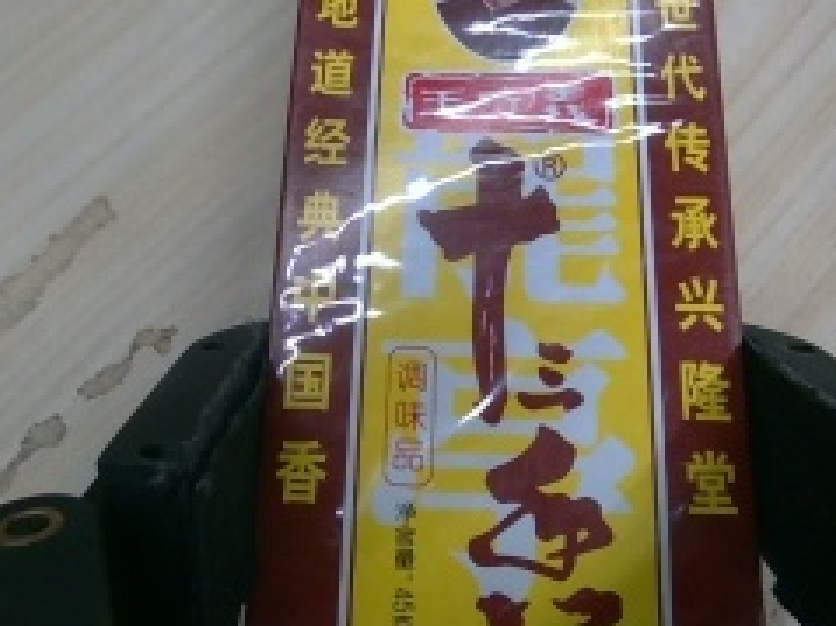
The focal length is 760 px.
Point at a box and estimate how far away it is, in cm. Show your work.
Position in the image: (508, 505)
Endpoints: (278, 285), (736, 285)
Apparent size = 736 - 278 = 458 px
Real size ≈ 5.3 cm
Distance = focal length * real size / apparent size = 760 * 5.3 / 458 = 8.8 cm
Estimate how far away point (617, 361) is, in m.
0.085
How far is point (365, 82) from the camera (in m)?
0.095
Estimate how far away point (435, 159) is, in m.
0.092
